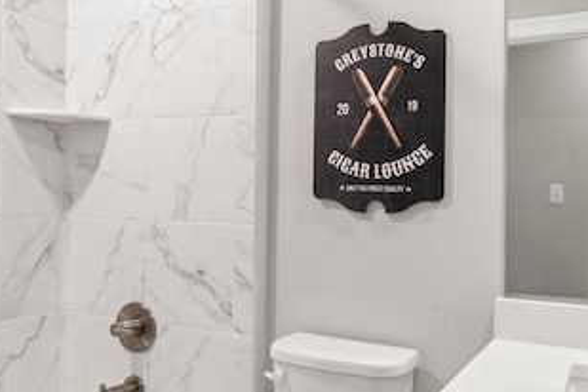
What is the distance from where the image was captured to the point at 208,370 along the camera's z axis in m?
1.94

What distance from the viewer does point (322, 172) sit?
1.82 m

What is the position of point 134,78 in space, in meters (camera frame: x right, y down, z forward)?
(-0.53, -0.39, 2.14)

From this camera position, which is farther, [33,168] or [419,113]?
[33,168]

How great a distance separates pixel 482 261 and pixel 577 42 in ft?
2.01

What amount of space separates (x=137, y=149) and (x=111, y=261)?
1.32ft

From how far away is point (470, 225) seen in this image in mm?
1611

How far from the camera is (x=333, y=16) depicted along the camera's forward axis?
6.02ft

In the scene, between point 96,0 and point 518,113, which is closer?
point 518,113

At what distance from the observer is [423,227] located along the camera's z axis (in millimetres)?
1677

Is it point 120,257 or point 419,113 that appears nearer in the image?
point 419,113

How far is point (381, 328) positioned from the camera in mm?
1723

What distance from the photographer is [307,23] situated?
1.88 metres

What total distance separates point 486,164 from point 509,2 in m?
0.43

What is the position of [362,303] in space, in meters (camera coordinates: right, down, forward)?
(0.20, 0.32, 1.76)

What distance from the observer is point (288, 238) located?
1896 mm

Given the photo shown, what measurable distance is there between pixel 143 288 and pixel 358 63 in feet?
3.38

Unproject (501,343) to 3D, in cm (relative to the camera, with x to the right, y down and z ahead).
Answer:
(52, 37, 147)

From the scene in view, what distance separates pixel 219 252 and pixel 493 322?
86 cm

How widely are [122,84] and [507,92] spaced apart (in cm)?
129

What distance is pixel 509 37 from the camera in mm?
1569
